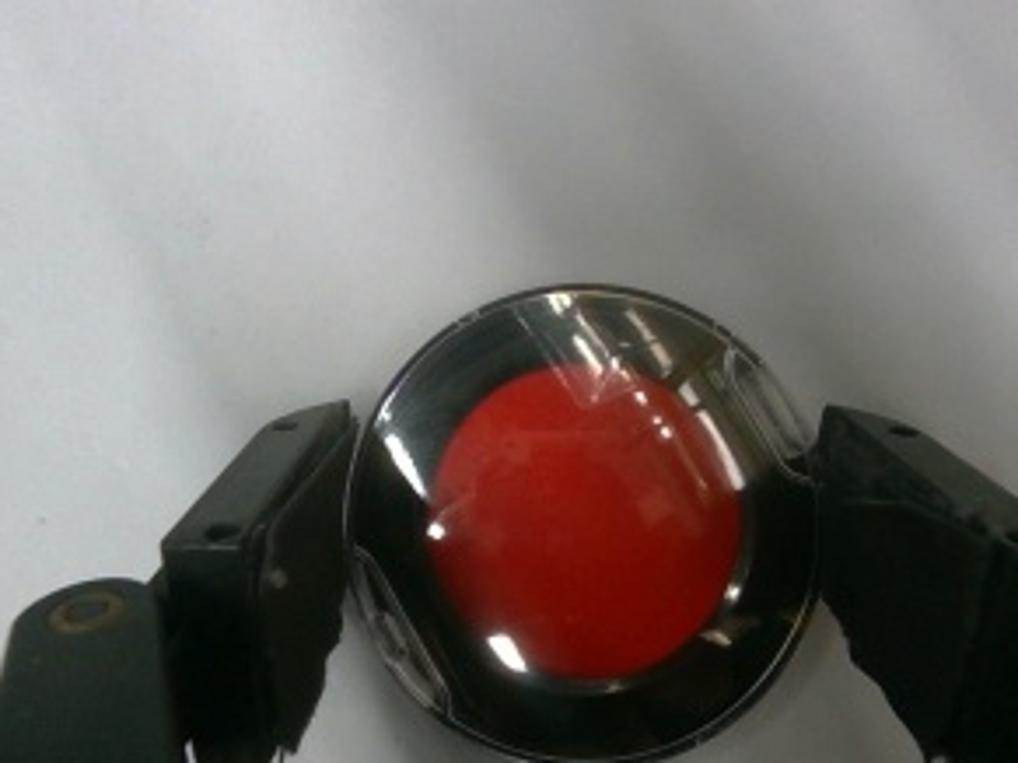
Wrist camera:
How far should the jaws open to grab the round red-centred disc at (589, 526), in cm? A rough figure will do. About 3 centimeters
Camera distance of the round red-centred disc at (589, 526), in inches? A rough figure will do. About 3 inches
